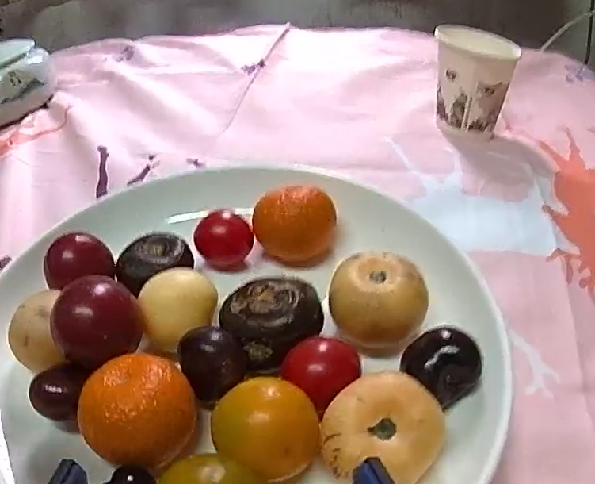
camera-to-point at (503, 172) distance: 34 centimetres
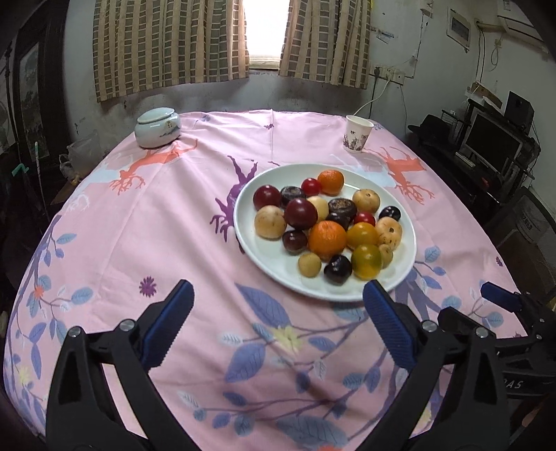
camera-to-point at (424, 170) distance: 45 centimetres
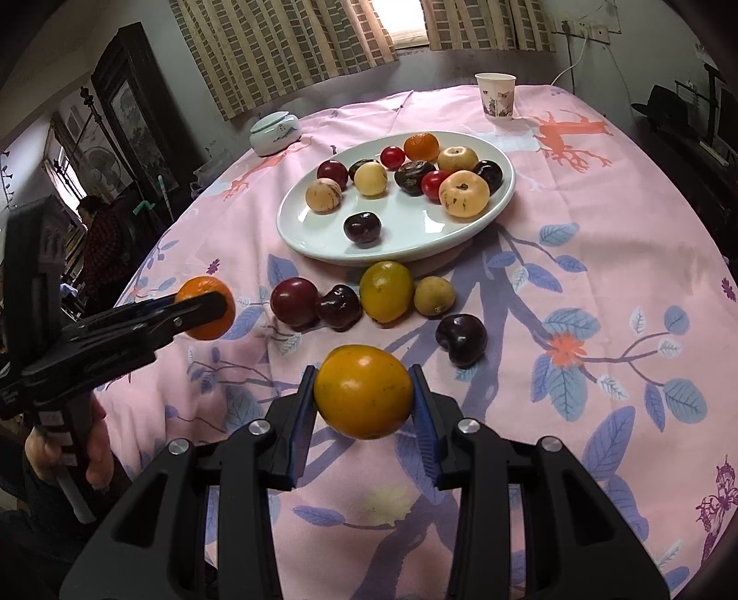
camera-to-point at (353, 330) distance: 21 centimetres
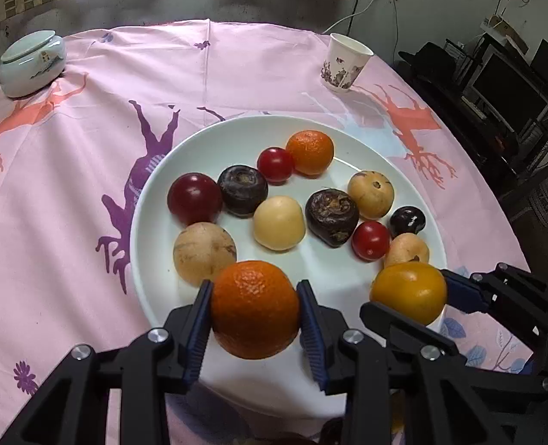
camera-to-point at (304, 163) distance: 23 centimetres
